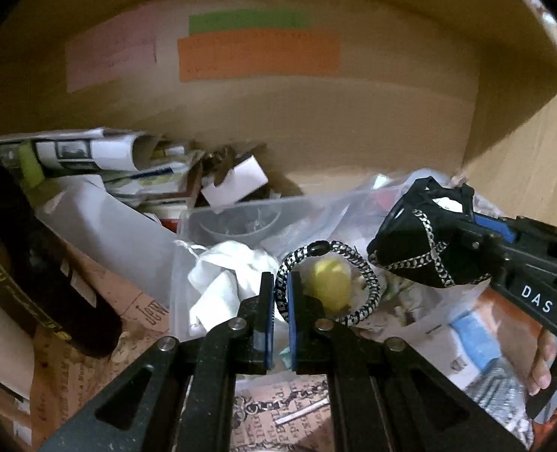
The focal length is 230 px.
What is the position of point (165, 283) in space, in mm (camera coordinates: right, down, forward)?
(-112, 58, 206)

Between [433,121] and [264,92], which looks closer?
[264,92]

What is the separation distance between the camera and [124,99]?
21.5 cm

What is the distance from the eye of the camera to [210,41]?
19.9cm

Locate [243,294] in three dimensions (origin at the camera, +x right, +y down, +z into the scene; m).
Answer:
(-0.023, 0.044, 0.143)

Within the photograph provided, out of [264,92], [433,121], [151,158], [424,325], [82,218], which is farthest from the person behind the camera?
[433,121]

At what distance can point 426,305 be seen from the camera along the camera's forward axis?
0.19 m

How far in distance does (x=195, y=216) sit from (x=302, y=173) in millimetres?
182

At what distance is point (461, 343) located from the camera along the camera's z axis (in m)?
0.16

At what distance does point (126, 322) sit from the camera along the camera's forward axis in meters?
0.19

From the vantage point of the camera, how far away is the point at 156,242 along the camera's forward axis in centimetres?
20.1

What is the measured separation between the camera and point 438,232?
123 mm

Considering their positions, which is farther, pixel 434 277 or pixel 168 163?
pixel 168 163

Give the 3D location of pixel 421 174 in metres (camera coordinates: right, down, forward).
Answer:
(0.270, -0.095, 0.370)

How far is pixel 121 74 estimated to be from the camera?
193mm

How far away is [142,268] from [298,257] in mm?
149

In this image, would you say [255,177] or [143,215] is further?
[255,177]

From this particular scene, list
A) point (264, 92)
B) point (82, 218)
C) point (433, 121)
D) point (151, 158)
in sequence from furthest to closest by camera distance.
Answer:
point (433, 121)
point (264, 92)
point (151, 158)
point (82, 218)

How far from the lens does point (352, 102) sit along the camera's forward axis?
0.28 metres

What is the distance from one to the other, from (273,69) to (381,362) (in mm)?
299

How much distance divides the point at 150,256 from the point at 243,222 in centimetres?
10.7

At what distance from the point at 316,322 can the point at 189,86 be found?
0.930ft

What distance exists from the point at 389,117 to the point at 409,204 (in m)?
0.23
